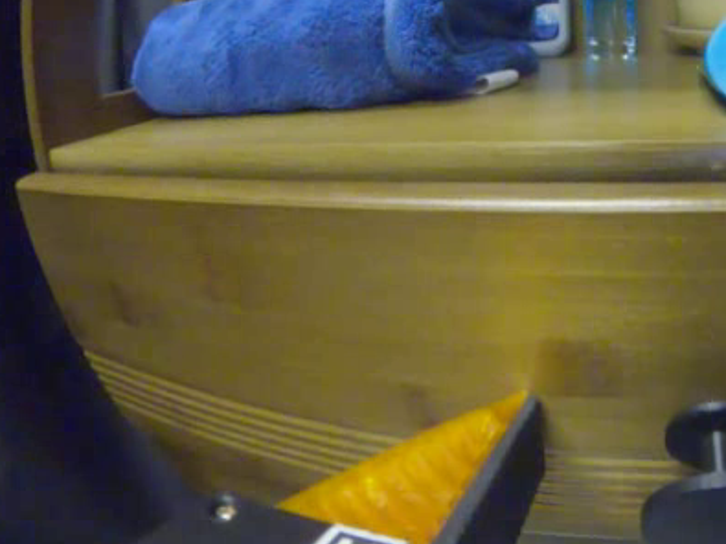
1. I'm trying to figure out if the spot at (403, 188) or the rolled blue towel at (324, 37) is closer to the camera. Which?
spot at (403, 188)
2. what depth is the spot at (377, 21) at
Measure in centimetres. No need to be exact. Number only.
20
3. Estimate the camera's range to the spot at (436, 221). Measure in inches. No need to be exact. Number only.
5
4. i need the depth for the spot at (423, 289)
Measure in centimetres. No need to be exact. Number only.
15
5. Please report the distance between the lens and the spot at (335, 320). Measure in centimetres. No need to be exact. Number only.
17
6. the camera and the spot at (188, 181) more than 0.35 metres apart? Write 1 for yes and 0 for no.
0
